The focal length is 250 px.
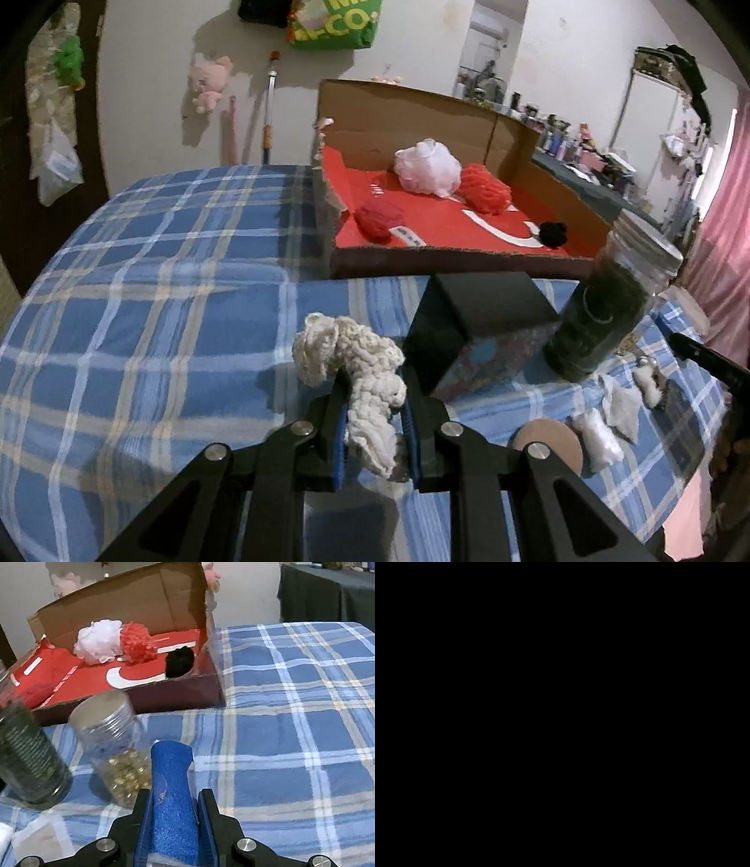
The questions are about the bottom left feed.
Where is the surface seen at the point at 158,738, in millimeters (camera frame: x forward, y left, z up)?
(226, 26, -22)

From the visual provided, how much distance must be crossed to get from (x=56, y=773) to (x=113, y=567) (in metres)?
1.330

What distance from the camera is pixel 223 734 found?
213mm

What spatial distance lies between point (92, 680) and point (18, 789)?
23.1 cm

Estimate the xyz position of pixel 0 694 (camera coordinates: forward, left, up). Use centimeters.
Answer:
(14.0, 13.2, 1.7)

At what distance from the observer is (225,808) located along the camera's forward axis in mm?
155

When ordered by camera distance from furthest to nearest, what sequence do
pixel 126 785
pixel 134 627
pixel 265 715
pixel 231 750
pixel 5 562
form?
pixel 5 562 > pixel 134 627 > pixel 265 715 > pixel 231 750 > pixel 126 785

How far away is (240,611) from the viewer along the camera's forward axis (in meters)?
1.272

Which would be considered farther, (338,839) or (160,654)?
(160,654)

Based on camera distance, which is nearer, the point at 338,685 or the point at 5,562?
the point at 338,685

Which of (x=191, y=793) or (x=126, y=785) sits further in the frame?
(x=126, y=785)

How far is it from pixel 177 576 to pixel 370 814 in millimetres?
431

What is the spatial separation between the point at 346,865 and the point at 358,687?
0.192 metres

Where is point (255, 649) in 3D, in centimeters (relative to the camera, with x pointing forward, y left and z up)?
(33.6, -9.6, 9.2)

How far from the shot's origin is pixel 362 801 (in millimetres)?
128

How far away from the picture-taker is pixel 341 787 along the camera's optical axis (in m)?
0.142

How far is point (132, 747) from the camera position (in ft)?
0.494

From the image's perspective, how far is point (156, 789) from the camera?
0.118 metres

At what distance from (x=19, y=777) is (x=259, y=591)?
135.4cm

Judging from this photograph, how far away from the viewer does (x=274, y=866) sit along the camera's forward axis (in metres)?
0.060

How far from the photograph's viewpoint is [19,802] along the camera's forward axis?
0.635 feet

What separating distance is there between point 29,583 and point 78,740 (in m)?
1.645

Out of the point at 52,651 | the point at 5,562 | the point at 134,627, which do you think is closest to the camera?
the point at 134,627
